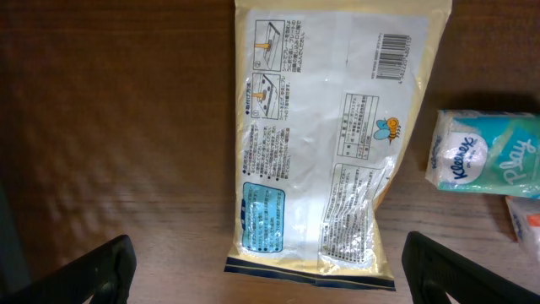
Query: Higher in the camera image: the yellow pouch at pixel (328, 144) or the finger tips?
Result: the yellow pouch at pixel (328, 144)
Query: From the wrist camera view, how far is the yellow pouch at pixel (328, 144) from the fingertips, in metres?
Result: 0.103
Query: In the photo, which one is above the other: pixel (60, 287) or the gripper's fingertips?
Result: the gripper's fingertips
